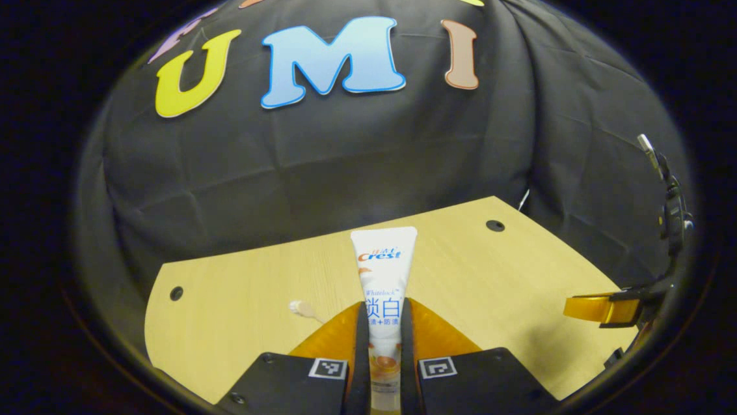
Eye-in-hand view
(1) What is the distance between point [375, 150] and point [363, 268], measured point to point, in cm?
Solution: 54.7 centimeters
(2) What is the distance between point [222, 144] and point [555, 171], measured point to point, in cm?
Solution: 125.9 centimeters
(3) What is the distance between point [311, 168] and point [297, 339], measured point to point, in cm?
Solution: 50.7 centimeters
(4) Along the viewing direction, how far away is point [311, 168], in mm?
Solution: 594 millimeters
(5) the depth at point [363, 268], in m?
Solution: 0.137 meters
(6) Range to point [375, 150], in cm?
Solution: 62.3 centimeters
